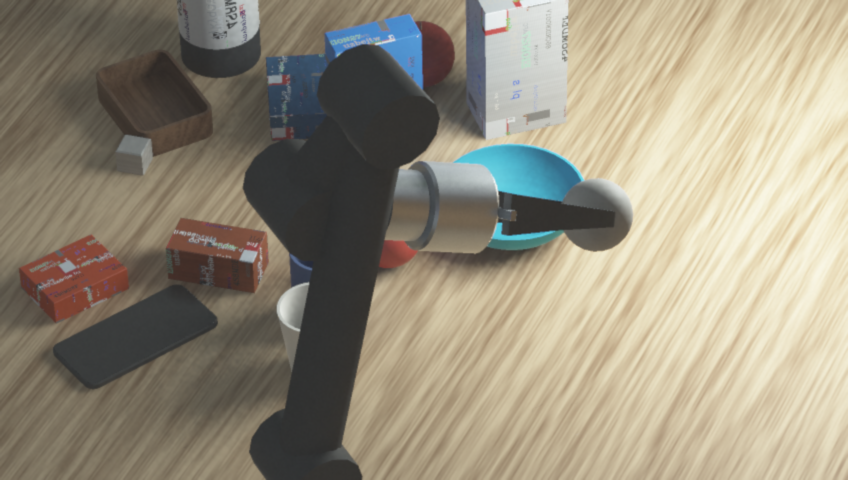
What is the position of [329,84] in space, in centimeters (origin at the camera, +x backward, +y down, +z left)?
(-280.0, -13.1, 7.9)

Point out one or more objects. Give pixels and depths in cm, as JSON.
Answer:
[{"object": "phone", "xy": [135, 336], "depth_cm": 331.2}]

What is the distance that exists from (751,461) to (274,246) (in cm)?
56.5

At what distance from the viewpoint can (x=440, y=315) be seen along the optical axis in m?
3.340

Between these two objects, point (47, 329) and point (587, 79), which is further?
point (587, 79)

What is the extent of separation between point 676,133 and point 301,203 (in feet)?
2.662

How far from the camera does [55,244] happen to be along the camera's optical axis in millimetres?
3431

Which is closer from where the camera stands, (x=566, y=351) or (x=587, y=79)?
(x=566, y=351)

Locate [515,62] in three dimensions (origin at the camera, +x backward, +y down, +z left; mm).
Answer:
(-3489, -186, -96)

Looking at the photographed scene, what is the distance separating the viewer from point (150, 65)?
3625 mm

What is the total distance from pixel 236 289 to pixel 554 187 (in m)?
0.354

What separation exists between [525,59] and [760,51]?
1.016 ft

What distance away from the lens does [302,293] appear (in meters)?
3.255

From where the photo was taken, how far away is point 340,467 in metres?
2.991

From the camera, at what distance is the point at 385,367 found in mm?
3284

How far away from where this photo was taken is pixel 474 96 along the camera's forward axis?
3554mm

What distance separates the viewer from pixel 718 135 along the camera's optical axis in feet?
11.634
